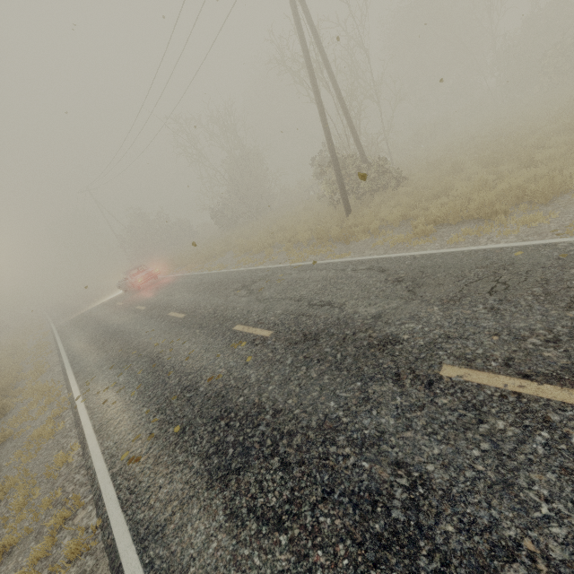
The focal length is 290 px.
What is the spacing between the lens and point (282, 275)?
9.52 meters

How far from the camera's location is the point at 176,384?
609 cm

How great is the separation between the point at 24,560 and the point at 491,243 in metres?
9.59

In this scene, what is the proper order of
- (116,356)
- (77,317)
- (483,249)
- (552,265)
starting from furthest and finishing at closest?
(77,317) > (116,356) > (483,249) > (552,265)

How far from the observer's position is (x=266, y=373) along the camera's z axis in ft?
16.4

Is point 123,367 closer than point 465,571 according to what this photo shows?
No

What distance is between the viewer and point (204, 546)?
9.75 feet

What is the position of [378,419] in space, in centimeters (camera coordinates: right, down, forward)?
(106, 153, 331)

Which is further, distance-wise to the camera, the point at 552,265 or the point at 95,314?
the point at 95,314

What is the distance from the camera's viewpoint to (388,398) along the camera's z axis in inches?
138

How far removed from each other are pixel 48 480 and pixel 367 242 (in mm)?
9749

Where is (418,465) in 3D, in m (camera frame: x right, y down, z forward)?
(1.24, 1.69, 2.71)

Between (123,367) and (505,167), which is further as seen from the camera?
(505,167)

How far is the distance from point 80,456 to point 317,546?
5439 mm

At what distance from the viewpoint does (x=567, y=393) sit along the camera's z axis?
2701 millimetres

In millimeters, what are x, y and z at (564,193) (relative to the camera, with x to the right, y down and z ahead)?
(6544, -2209, 6766)

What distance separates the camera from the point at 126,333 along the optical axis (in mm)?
11344

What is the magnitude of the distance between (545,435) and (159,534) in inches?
163

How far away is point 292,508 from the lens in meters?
2.89

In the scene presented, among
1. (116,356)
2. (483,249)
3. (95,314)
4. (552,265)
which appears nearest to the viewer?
(552,265)

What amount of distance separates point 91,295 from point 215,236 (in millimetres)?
14801
